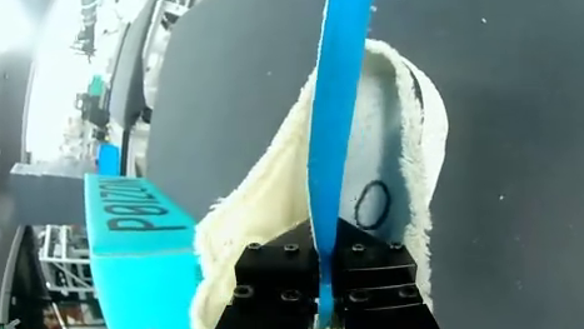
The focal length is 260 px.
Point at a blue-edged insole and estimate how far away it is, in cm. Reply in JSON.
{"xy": [344, 59], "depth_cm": 6.2}
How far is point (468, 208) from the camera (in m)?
0.128
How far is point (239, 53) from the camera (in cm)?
29.5
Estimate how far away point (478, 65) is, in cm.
13.4
